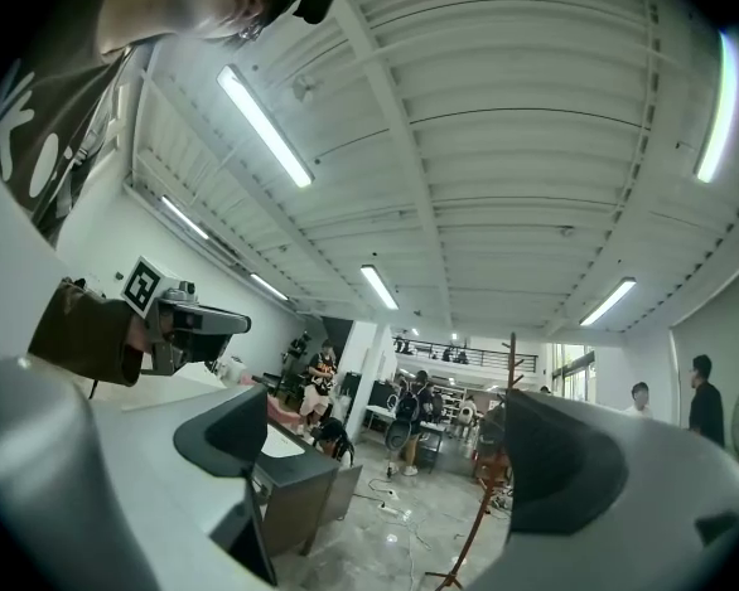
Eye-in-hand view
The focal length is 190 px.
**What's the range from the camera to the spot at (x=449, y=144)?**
3.8ft from the camera.

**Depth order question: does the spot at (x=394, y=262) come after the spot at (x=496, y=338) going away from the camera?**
No.

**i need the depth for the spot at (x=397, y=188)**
It's 5.5ft away.

